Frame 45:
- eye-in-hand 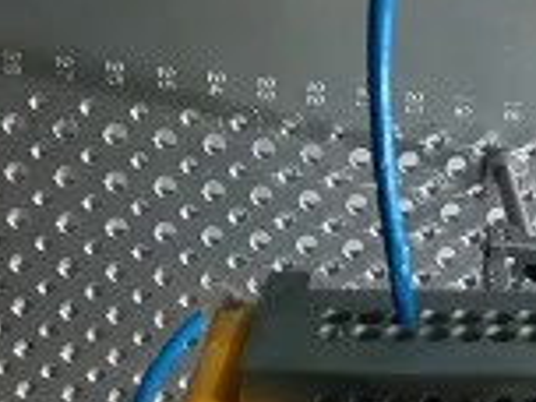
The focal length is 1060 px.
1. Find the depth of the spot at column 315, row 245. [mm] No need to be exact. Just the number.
460
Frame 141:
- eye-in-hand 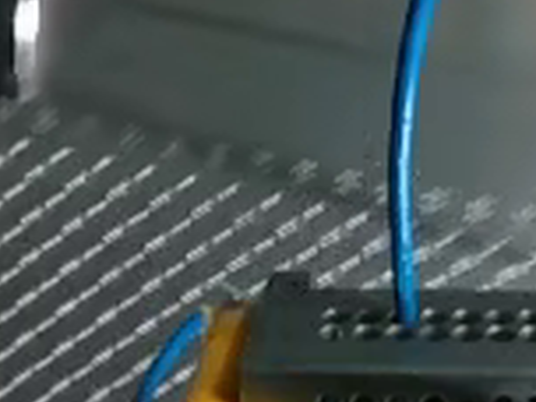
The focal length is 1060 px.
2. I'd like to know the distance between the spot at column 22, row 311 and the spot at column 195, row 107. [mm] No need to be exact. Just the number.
136
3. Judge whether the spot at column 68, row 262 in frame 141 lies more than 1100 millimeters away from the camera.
no
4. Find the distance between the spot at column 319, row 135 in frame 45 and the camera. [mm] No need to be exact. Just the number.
447
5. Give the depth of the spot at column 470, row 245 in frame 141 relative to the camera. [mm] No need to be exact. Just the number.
454
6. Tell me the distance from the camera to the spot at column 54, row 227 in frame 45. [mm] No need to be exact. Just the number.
473
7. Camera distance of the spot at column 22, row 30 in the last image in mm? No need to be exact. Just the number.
498
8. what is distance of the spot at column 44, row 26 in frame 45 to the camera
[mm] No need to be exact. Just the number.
450
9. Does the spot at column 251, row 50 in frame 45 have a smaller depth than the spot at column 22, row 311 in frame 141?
yes
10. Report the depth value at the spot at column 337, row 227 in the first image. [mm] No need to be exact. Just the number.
459
